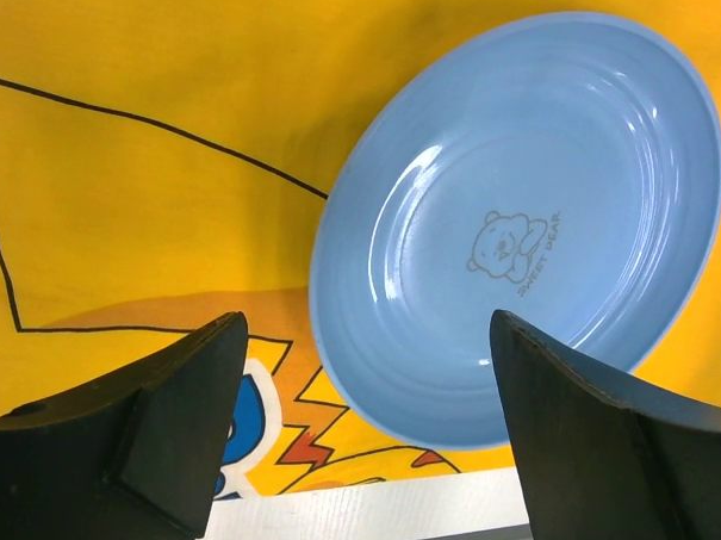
Work out how far the spot at 541,295 is from the camera's viewpoint.
(A) 37.5 centimetres
(B) 59.4 centimetres
(C) 15.0 centimetres
(D) 23.7 centimetres
D
I need to know which is nearer the camera, the spot at 255,380 or the spot at 218,72.
(A) the spot at 255,380
(B) the spot at 218,72
B
Under 30 centimetres from the camera, the spot at 88,317?
(A) Yes
(B) No
A
